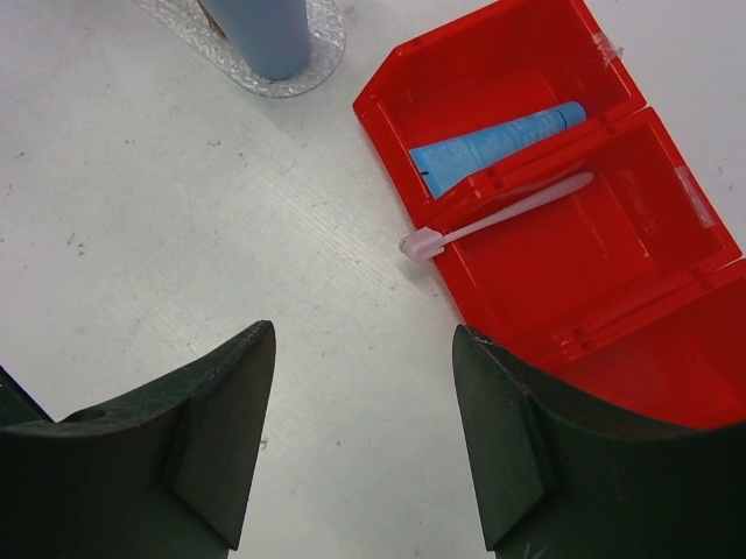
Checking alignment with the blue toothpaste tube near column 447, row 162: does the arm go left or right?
right
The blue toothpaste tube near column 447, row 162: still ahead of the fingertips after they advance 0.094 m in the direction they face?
yes
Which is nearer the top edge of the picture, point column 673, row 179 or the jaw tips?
point column 673, row 179
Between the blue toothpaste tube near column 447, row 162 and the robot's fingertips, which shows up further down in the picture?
the robot's fingertips
